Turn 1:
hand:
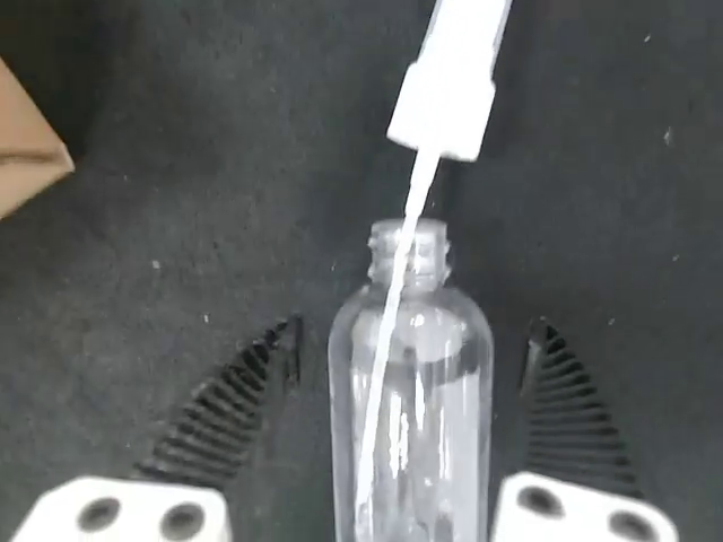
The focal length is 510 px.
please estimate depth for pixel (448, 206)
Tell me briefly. Pixel (448, 206) has a depth from the camera of 138 mm.
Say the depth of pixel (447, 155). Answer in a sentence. In this image, the depth of pixel (447, 155) is roughly 132 mm.
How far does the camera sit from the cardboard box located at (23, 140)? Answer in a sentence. The cardboard box located at (23, 140) appears at a camera distance of 123 mm.
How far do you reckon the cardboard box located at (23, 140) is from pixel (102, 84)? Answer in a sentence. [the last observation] The Euclidean distance from the cardboard box located at (23, 140) to pixel (102, 84) measures 24 mm.
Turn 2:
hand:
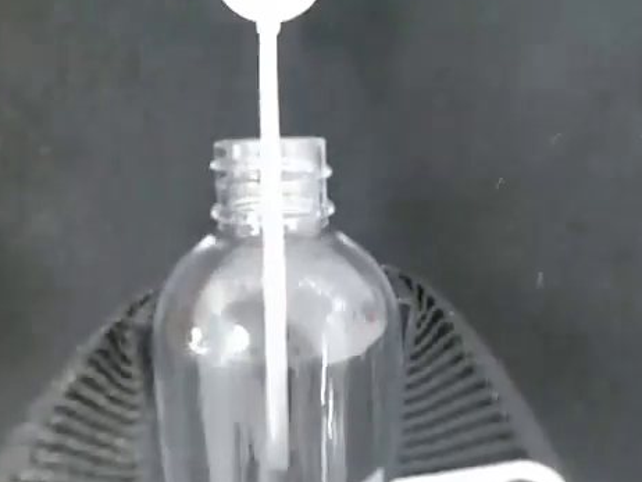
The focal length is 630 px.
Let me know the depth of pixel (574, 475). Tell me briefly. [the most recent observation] The image puts pixel (574, 475) at a depth of 154 mm.
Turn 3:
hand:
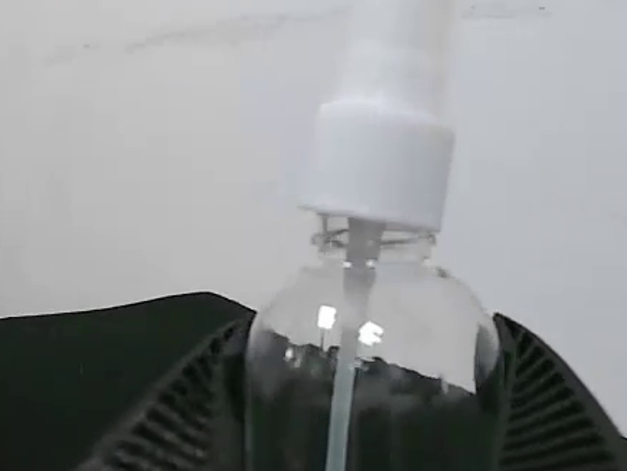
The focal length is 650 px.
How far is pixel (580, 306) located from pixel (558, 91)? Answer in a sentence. Measured in 3D, the distance from pixel (580, 306) to pixel (558, 91) is 113 mm.
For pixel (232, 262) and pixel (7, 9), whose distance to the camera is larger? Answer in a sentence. Of pixel (232, 262) and pixel (7, 9), the more remote from the camera is pixel (7, 9).
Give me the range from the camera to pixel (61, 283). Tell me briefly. The depth at pixel (61, 283) is 595 mm.
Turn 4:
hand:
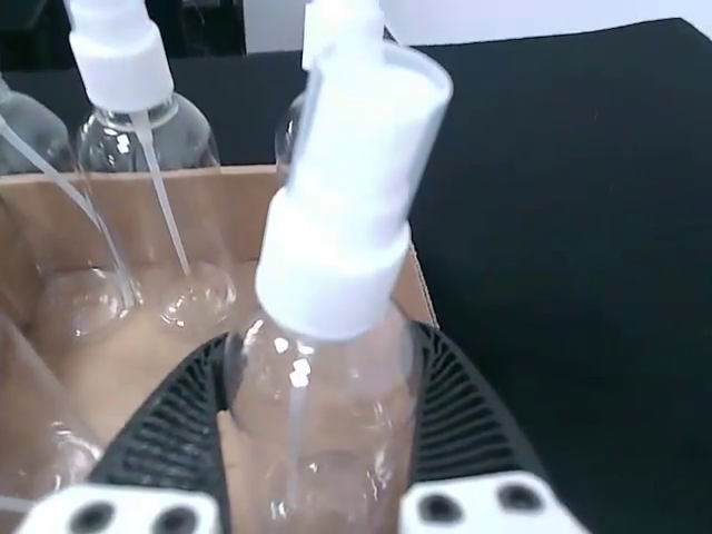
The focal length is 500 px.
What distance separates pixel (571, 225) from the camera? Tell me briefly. Looking through the camera, pixel (571, 225) is about 257 mm away.
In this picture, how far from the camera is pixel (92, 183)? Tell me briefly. Along the camera's viewing axis, pixel (92, 183) is 153 mm out.
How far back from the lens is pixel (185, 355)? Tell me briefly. Pixel (185, 355) lies at roughly 198 mm from the camera.
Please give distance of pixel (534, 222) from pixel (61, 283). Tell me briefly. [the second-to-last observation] As the crow flies, pixel (534, 222) to pixel (61, 283) is 425 mm.
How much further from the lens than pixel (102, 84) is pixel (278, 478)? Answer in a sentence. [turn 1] Relative to the camera, pixel (278, 478) is deeper than pixel (102, 84) by 27 mm.
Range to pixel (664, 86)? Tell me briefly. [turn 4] The depth of pixel (664, 86) is 348 mm.
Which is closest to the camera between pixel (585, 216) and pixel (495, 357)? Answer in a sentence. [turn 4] Comparing pixel (585, 216) and pixel (495, 357), the smaller distance from the camera belongs to pixel (495, 357).
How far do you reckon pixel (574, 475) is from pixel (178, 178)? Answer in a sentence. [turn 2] Pixel (178, 178) lies at a distance from pixel (574, 475) of about 118 mm.
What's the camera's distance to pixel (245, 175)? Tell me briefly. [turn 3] Pixel (245, 175) lies at roughly 468 mm from the camera.
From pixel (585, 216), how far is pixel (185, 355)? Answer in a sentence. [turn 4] The actual distance between pixel (585, 216) and pixel (185, 355) is close to 206 mm.
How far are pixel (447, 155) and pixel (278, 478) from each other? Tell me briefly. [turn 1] Between pixel (447, 155) and pixel (278, 478), the distance is 110 mm.
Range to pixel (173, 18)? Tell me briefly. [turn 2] Judging by eye, pixel (173, 18) is 154 mm from the camera.
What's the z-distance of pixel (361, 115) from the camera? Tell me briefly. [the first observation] The camera sees pixel (361, 115) at a depth of 133 mm.
